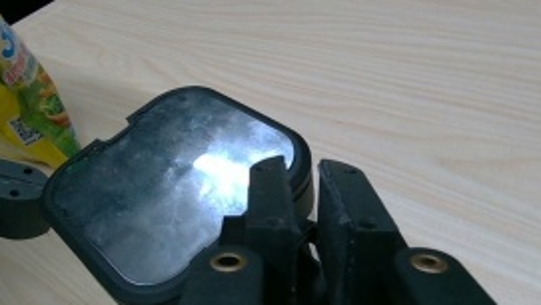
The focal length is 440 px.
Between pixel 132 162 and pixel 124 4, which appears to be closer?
pixel 132 162

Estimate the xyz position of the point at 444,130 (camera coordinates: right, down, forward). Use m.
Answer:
(0.101, -0.013, 0.255)

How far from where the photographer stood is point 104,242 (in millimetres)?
124

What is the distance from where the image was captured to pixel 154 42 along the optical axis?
1.310 feet

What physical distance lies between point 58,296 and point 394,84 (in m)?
0.239

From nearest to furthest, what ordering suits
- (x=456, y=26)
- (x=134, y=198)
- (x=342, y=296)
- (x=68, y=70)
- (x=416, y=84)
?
(x=342, y=296), (x=134, y=198), (x=416, y=84), (x=456, y=26), (x=68, y=70)

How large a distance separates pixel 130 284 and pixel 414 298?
6.4 centimetres

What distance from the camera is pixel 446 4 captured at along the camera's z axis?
1.173ft

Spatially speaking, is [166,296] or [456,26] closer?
[166,296]

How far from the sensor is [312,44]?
1.144ft

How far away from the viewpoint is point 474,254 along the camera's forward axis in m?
0.196

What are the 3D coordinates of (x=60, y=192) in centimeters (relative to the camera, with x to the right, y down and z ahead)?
(-6.8, 1.3, 14.0)

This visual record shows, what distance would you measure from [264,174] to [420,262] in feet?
0.134

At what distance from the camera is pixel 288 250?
0.245 ft

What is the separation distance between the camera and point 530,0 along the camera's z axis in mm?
340

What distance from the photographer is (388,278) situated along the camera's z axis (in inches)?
2.83

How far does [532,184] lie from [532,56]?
11.6cm

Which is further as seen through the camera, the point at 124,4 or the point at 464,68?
the point at 124,4

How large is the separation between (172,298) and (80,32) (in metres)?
0.424

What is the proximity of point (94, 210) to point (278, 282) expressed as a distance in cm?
8.0

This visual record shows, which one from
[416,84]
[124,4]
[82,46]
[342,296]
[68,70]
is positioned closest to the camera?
[342,296]

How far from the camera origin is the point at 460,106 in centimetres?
26.7

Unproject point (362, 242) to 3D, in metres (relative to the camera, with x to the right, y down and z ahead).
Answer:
(0.016, 0.016, 0.075)
